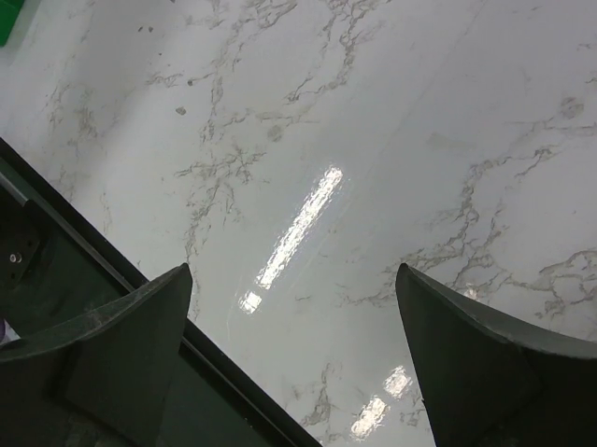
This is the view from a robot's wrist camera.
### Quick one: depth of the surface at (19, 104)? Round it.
It's about 39cm away.

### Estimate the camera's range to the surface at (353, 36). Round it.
Roughly 27cm.

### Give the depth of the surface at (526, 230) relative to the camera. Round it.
It's about 23cm away.

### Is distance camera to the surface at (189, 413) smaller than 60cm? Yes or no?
yes

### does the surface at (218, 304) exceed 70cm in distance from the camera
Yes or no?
no

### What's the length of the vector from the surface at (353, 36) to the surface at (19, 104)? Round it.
It comes to 36cm.

